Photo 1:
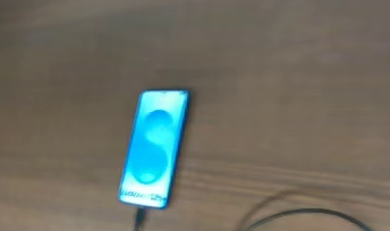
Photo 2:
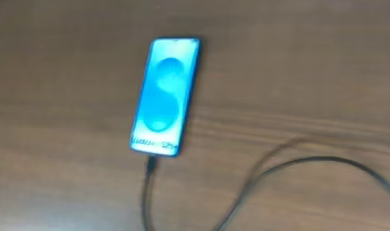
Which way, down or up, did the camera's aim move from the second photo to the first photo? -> up
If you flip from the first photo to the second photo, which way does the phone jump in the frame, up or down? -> up
